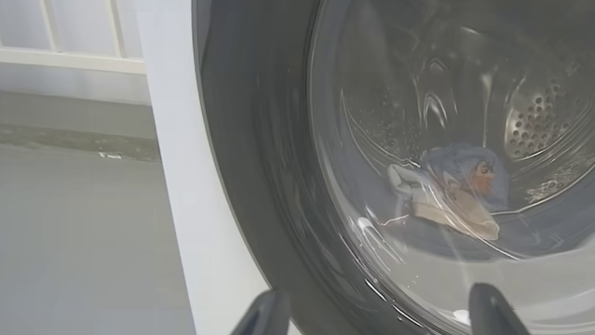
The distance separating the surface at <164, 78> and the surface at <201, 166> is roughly 8 cm.
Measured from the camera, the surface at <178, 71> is 41 cm away.
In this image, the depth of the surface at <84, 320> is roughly 77 cm.
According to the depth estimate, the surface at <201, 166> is 44 cm from the camera.
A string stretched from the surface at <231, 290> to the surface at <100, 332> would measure 38 cm.
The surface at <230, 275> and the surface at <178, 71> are 21 cm apart.
